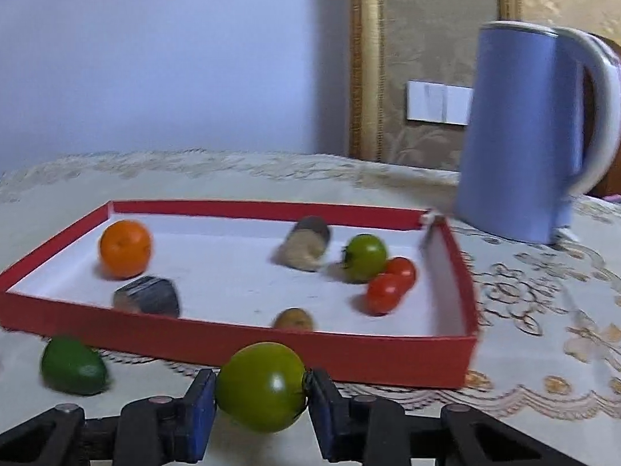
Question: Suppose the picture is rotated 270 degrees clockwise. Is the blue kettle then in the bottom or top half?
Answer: top

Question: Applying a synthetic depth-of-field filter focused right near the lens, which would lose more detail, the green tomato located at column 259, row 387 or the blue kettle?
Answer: the blue kettle

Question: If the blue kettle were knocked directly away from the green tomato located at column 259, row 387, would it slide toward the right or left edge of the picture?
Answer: right

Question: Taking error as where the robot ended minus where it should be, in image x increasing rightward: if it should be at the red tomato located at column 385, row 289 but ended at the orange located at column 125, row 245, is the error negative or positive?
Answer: negative

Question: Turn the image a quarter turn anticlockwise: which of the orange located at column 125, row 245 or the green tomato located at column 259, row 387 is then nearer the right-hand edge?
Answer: the green tomato

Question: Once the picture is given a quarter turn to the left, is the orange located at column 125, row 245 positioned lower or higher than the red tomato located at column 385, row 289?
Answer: lower

